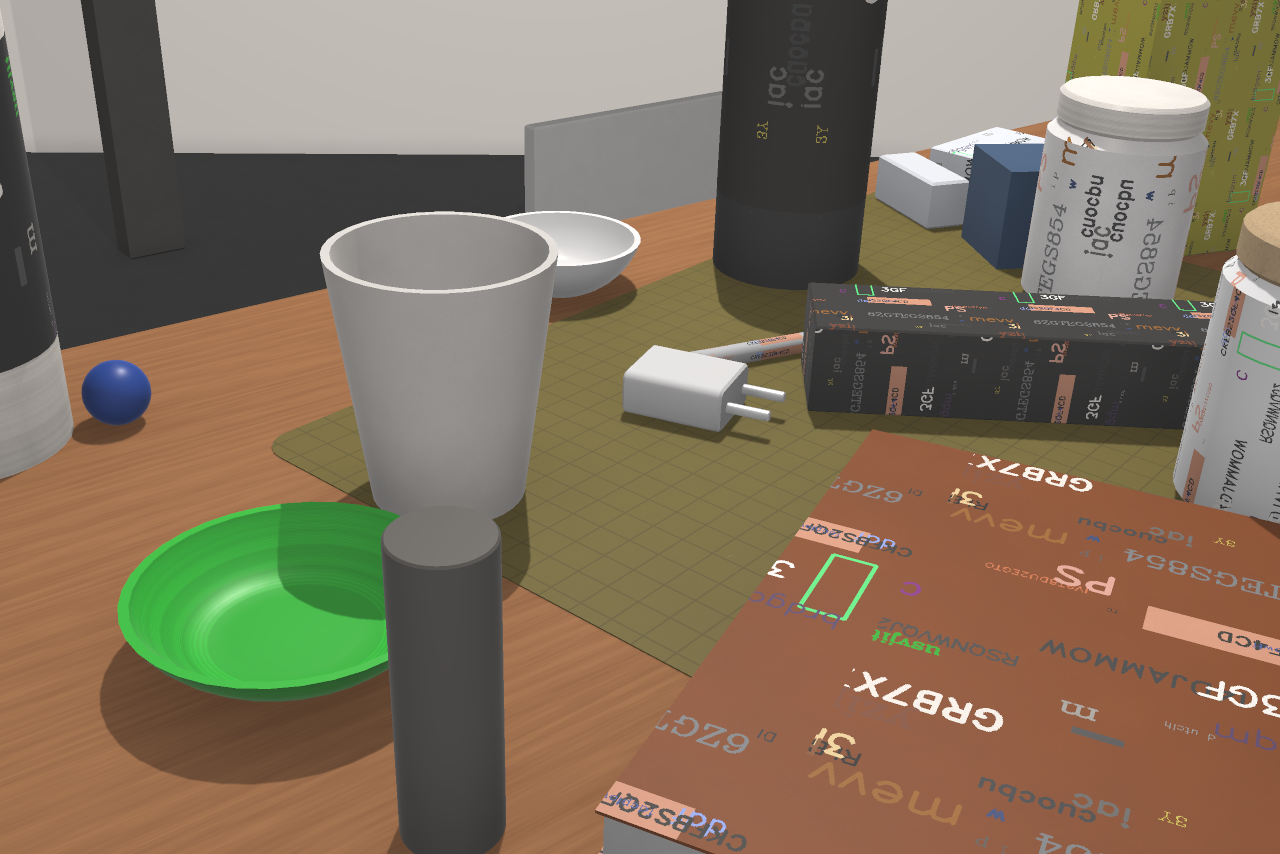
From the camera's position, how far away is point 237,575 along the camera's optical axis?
43.5cm

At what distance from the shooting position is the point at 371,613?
0.425 meters

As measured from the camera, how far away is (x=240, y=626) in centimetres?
41.7

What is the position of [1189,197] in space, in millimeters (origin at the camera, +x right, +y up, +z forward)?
(253, 106, 634)

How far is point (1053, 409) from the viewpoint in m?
0.561

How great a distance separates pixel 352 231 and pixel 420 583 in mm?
207

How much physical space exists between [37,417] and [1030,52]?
10.481 ft

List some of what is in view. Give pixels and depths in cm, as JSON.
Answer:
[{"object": "box", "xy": [1002, 355], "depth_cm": 55.1}, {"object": "cylinder", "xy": [446, 678], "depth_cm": 31.3}]

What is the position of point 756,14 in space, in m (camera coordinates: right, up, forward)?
(0.054, 0.190, 0.636)

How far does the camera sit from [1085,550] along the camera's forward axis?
1.461 ft

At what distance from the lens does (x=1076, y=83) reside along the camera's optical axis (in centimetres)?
64.9

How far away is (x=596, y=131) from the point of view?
2.711m

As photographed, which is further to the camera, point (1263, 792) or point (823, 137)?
point (823, 137)

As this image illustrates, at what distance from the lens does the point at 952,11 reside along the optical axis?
10.745 ft

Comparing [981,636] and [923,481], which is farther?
[923,481]

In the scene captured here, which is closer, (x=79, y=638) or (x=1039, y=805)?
(x=1039, y=805)

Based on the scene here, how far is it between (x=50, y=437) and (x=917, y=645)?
0.326 metres

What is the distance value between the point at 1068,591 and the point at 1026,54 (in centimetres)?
317.1
